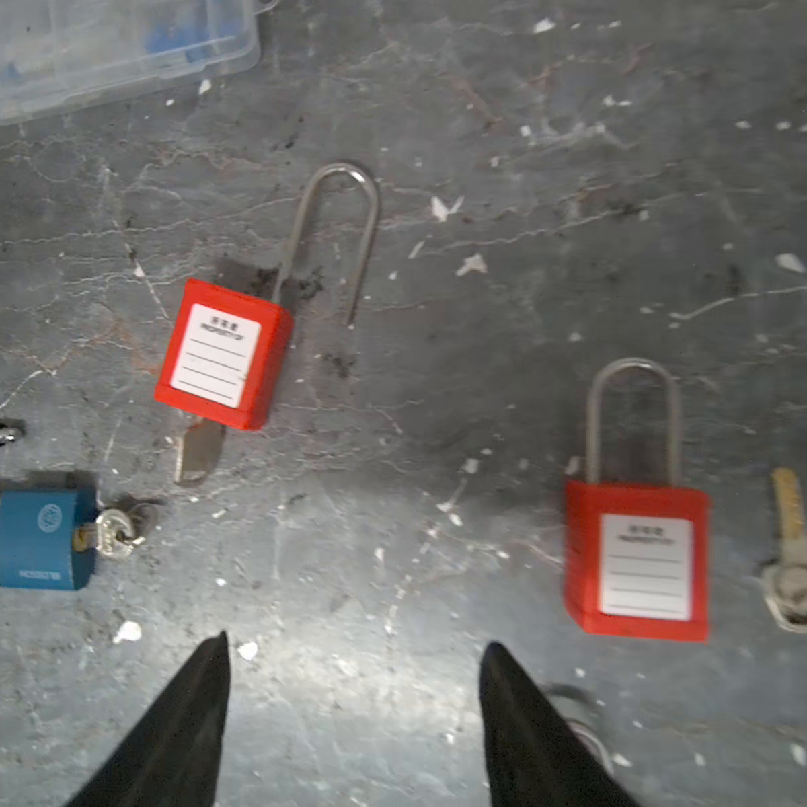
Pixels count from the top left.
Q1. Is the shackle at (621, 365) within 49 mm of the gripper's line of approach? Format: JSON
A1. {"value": false}

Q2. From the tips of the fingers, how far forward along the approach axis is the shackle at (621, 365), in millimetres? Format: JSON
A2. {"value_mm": 93}

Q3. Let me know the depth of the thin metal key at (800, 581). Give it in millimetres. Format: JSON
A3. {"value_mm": 158}

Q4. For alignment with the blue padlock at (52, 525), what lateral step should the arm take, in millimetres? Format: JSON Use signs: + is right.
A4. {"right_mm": -117}

